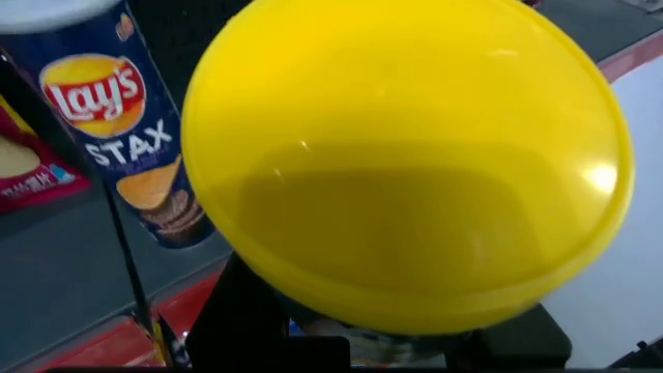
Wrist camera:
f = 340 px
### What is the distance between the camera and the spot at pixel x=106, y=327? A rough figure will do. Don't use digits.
Twenty-five centimetres

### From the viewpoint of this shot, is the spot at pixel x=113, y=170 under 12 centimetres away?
No

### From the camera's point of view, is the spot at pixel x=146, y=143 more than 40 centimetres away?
No

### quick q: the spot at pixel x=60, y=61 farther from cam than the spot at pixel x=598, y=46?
No

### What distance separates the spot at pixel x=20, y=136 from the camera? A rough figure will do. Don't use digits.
Thirty-three centimetres

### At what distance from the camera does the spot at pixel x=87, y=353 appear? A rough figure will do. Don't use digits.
Twenty-four centimetres

